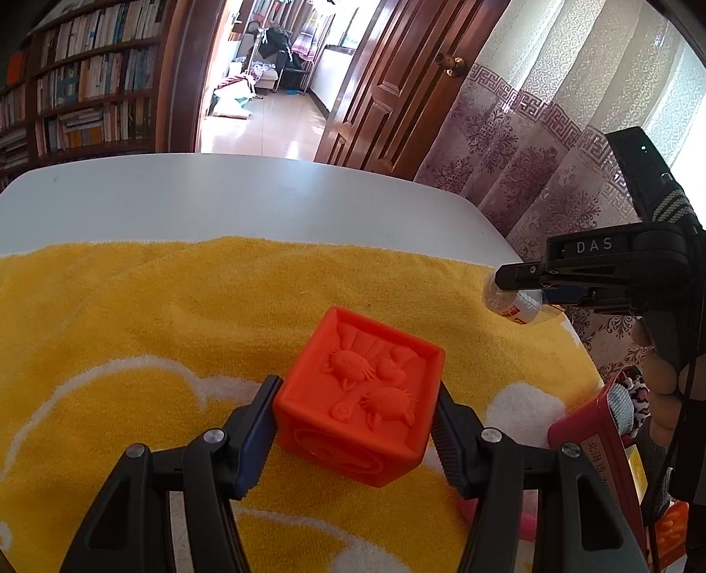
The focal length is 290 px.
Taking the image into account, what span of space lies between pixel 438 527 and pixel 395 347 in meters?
0.104

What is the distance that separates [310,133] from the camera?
246.6 centimetres

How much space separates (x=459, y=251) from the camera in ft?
1.037

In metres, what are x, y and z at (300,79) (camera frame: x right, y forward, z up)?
(-0.780, 3.414, 3.143)

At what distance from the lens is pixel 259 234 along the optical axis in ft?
0.718

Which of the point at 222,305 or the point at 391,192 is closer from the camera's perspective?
the point at 222,305

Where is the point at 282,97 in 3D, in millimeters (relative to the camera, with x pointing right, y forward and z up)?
(-989, 3308, 2710)

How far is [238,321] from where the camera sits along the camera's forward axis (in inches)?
6.11

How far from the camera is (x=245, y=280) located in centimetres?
17.8

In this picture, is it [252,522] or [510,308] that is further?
[510,308]

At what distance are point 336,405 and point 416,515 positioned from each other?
86 mm

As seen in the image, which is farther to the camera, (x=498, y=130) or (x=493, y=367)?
(x=498, y=130)

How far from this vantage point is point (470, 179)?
0.522m

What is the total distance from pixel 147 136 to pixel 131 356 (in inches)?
53.53

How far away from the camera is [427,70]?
0.733m

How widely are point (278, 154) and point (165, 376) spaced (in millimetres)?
2173

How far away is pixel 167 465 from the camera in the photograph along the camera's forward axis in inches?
2.33

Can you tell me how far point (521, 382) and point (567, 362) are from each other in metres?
0.108

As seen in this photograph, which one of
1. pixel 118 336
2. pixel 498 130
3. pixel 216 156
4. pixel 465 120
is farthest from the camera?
pixel 465 120

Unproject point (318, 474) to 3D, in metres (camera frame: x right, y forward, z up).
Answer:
(-0.016, 0.111, -0.087)

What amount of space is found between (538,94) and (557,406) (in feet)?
1.615

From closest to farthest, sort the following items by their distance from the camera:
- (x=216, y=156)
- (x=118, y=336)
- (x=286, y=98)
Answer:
(x=118, y=336) → (x=216, y=156) → (x=286, y=98)

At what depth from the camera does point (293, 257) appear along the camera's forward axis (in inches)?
8.20
